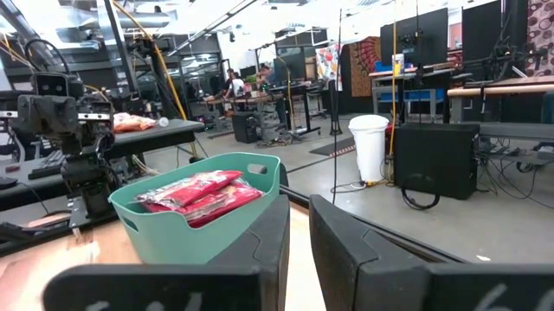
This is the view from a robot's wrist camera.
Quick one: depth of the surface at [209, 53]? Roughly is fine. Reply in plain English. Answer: It's about 6.0 m away.
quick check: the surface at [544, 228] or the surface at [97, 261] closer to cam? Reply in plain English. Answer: The surface at [97, 261] is nearer the lens.
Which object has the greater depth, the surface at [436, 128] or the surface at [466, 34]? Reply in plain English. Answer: It's the surface at [466, 34].
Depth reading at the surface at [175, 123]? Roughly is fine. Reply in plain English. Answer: About 1.1 m from the camera.
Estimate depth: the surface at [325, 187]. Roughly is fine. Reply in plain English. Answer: 2.8 m, roughly.
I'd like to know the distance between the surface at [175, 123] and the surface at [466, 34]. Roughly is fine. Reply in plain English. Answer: Around 3.0 m, point to point.
